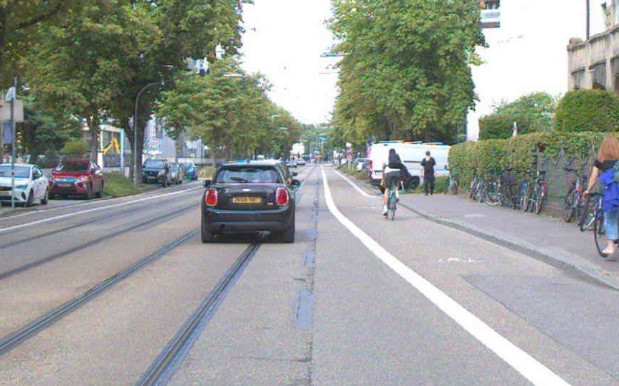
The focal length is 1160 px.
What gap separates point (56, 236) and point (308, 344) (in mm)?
14216

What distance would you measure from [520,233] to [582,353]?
12387mm

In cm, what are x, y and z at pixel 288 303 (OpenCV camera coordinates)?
(-22, 110, 1218)

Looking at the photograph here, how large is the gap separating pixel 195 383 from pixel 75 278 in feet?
23.3

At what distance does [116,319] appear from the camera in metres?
10.9

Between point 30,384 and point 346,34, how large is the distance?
71.3 metres

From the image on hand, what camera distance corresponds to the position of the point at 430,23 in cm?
6115

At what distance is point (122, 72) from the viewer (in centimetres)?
6491

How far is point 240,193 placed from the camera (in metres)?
20.0

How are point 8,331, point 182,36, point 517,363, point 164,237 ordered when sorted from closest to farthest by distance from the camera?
point 517,363 → point 8,331 → point 164,237 → point 182,36

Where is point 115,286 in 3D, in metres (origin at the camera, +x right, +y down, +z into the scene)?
(-2.32, 1.06, 13.81)

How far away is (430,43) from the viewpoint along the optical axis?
62055mm

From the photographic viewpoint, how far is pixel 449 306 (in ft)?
39.7

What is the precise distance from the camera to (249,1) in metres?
68.7

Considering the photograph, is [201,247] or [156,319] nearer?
[156,319]

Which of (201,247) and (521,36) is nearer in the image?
(201,247)

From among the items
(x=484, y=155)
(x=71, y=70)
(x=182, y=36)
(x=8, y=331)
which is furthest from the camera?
(x=182, y=36)

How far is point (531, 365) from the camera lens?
870 centimetres

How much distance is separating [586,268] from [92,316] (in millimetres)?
7460

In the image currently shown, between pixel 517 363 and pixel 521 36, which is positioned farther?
pixel 521 36

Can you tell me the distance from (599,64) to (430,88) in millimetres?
24002

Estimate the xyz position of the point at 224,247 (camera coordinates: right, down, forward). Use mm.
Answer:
(-1437, 879, 19693)

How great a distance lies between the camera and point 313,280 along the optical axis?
1462cm
